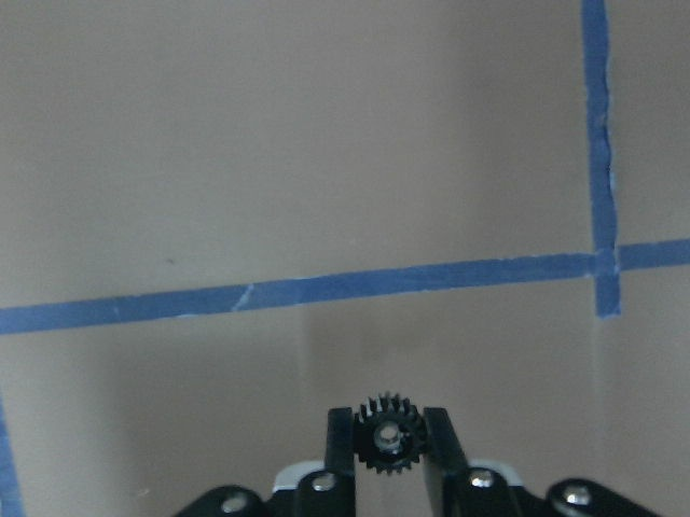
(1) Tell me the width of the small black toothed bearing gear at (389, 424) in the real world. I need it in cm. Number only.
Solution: 2.0
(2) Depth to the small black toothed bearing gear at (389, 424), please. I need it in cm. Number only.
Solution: 14.5
